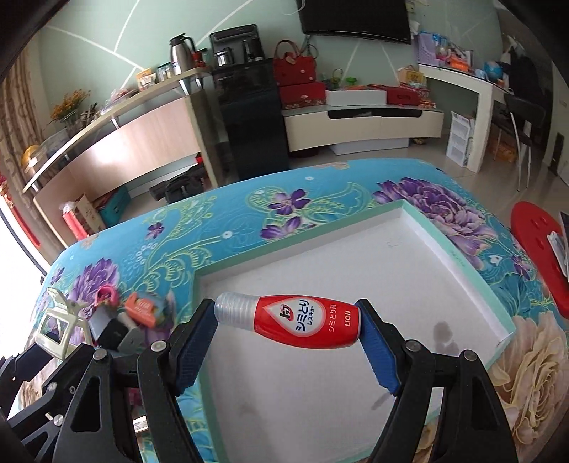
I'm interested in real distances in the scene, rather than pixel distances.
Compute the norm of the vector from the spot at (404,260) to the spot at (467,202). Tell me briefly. approx 8.2 inches
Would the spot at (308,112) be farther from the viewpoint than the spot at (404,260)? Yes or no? yes
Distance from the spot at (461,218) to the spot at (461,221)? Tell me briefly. Best guess: 0.4 inches.
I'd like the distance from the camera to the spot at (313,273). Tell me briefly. Maybe 9.6 inches.
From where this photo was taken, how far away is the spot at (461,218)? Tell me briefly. 10.0 inches, roughly.
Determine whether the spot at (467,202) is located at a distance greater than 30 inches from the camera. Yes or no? no
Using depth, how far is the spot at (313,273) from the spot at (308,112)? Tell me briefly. Somewhere around 45.9 inches.
